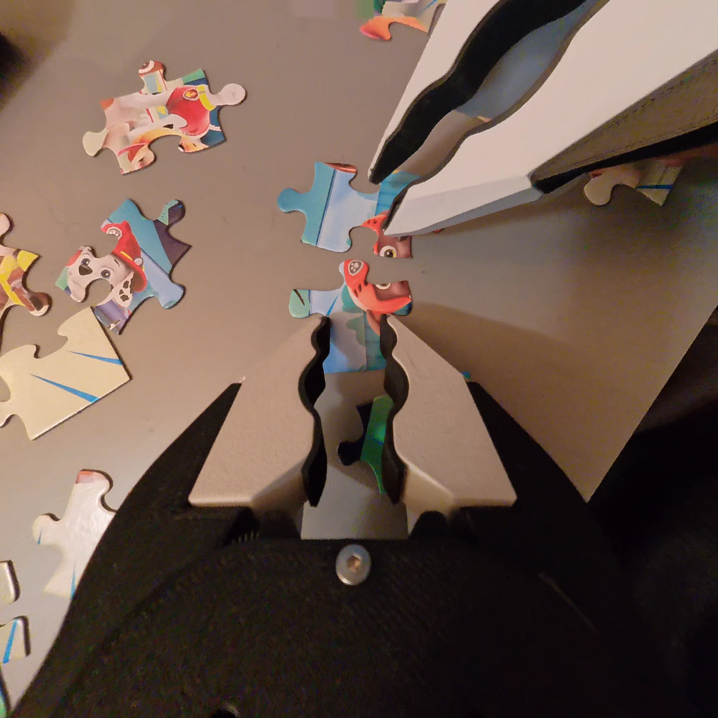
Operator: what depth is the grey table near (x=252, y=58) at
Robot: 6 inches
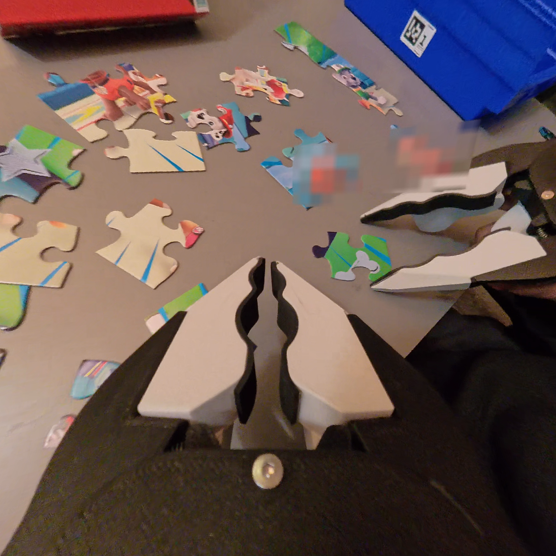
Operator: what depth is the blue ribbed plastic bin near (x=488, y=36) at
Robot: 12 inches
